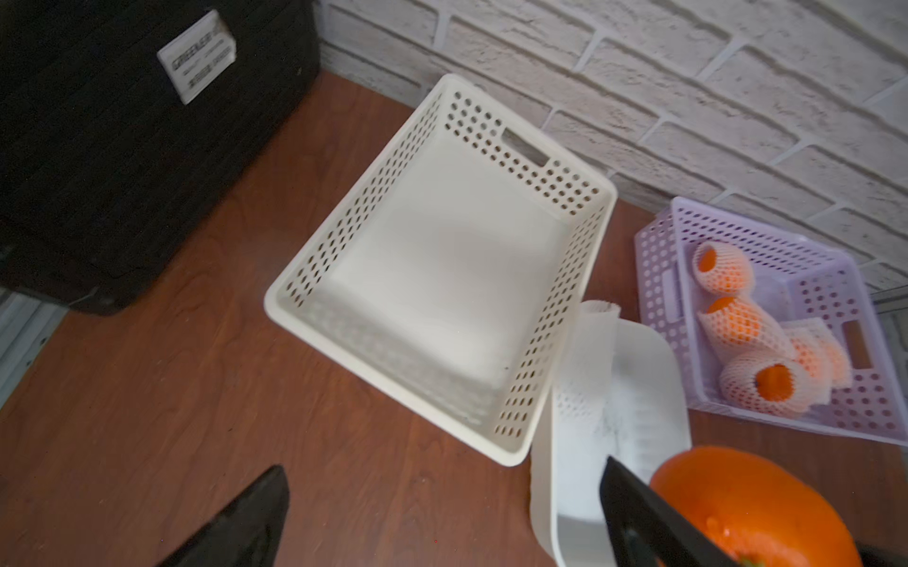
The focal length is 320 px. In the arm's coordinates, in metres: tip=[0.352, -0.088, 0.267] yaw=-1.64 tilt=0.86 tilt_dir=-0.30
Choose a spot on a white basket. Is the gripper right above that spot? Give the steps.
White basket: pixel (433, 286)
Going straight down, the gripper lands at: (384, 435)
Error right in the picture ≈ 0.049 m
Error up in the picture ≈ 0.159 m
Picture right, in the arm's axes = (cos(yaw), sin(yaw)) = (cos(-1.64), sin(-1.64)) = (-0.069, -0.998)
Picture up, in the arm's axes = (-sin(yaw), cos(yaw)) = (0.998, -0.069)
Move = error right × picture right + error up × picture up = 0.049 × (-0.069, -0.998) + 0.159 × (0.998, -0.069) = (0.155, -0.060) m
New position = tip + move = (0.352, -0.088) + (0.155, -0.060) = (0.507, -0.148) m
Distance to move = √(0.155² + (-0.060)²) = 0.166 m
Lined up (within 0.02 m)? 0.166 ≥ 0.02, so no
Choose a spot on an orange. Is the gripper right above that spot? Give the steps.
Orange: pixel (761, 514)
Going straight down, the gripper lands at: (384, 435)
Error right in the picture ≈ 0.150 m
Error up in the picture ≈ -0.023 m
Picture right, in the arm's axes = (cos(yaw), sin(yaw)) = (cos(-1.64), sin(-1.64)) = (-0.069, -0.998)
Picture up, in the arm's axes = (-sin(yaw), cos(yaw)) = (0.998, -0.069)
Move = error right × picture right + error up × picture up = 0.150 × (-0.069, -0.998) + (-0.023) × (0.998, -0.069) = (-0.033, -0.148) m
New position = tip + move = (0.352, -0.088) + (-0.033, -0.148) = (0.319, -0.236) m
Distance to move = √((-0.033)² + (-0.148)²) = 0.152 m
Lined up (within 0.02 m)? 0.152 ≥ 0.02, so no
